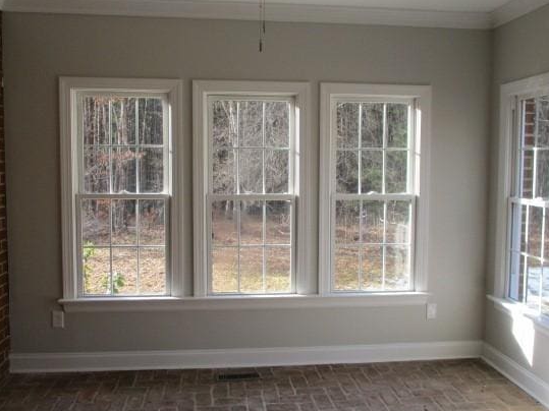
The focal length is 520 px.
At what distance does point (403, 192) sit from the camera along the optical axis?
13.6 feet

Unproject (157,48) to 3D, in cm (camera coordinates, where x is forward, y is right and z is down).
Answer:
(381, -87, -118)

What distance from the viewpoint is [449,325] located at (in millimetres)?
4229

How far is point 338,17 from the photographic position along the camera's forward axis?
154 inches

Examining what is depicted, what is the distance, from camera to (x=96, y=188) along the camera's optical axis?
3.91 meters

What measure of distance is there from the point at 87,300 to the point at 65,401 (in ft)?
2.40

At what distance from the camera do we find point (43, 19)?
12.2 ft

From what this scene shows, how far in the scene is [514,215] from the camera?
3.88 meters

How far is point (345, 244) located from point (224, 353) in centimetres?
127

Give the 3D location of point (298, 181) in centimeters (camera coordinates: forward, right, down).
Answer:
(399, 19, -19)

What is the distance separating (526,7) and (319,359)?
3.01 meters

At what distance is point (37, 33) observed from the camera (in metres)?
3.73

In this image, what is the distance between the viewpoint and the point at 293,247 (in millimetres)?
4062

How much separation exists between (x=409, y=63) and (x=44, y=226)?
10.1 feet

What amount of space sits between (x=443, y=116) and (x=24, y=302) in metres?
3.53

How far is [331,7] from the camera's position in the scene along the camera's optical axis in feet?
12.6

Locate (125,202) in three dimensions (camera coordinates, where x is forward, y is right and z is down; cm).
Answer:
(394, -114, -2)

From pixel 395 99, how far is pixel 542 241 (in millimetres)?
1493
